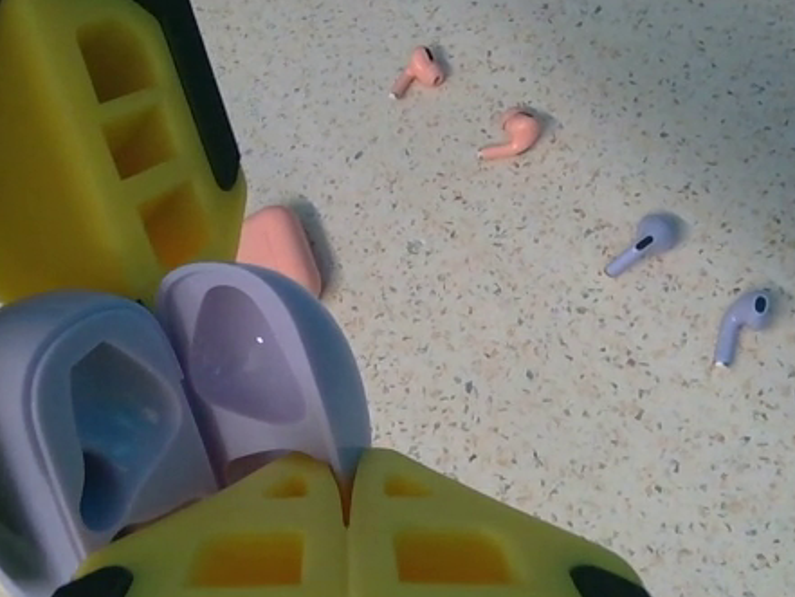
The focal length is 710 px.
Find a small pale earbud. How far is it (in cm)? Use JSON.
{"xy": [750, 311], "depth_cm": 26.3}
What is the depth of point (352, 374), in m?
0.092
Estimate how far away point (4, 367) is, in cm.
8.3
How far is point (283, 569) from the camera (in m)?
0.071
